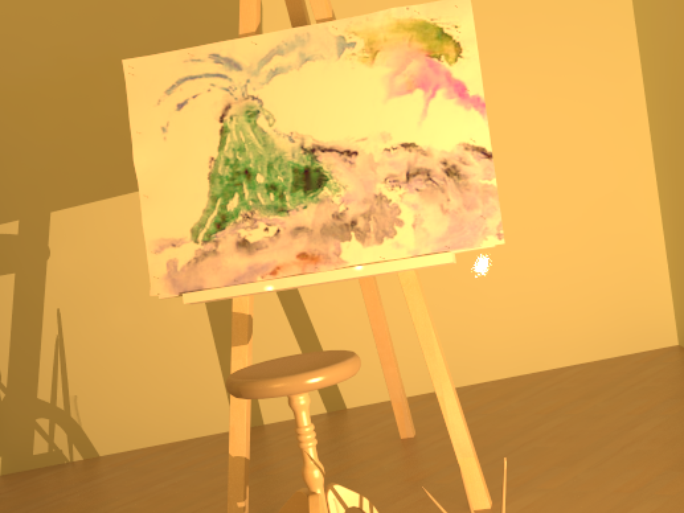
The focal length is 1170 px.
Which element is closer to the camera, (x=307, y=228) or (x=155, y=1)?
(x=307, y=228)

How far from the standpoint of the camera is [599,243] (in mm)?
5087

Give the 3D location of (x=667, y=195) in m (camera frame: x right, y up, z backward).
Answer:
(1.39, 0.27, -4.96)

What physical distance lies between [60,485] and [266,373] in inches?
74.3

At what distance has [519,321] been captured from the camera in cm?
509

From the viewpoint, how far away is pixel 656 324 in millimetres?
5124

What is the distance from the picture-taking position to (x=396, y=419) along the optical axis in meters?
4.31

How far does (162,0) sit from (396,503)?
243 cm

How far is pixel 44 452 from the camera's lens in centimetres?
502

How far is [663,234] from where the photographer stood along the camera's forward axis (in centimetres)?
510

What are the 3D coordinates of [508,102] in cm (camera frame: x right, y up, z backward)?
(71, 66, -503)

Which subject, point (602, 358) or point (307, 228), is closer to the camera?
point (307, 228)

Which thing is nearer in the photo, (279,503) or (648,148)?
(279,503)

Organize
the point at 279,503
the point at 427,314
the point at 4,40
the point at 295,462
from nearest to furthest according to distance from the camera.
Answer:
the point at 427,314 → the point at 279,503 → the point at 295,462 → the point at 4,40

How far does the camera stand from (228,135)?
11.5 ft

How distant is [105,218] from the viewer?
196 inches

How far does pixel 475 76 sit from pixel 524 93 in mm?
1732

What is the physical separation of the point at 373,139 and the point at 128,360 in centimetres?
204

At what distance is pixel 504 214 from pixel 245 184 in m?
1.85

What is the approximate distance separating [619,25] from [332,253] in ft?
7.41

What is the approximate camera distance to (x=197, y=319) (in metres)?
5.02

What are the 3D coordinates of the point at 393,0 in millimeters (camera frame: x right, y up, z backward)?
(219, 1058, -4978)

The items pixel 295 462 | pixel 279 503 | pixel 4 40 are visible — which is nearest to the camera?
pixel 279 503
